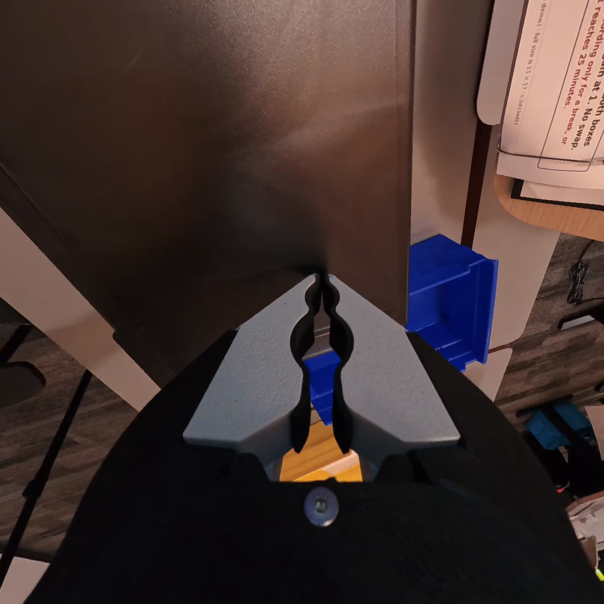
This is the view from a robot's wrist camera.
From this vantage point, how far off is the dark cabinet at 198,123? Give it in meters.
0.105 m from the camera.

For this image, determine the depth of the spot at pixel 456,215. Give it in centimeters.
The depth is 39.5 cm.

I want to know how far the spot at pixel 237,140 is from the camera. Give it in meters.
Roughly 0.110 m.

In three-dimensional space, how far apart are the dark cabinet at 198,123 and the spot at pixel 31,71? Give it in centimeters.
I get 4.5 cm.

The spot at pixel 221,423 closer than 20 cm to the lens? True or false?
True

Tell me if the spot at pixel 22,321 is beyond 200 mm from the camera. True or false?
True

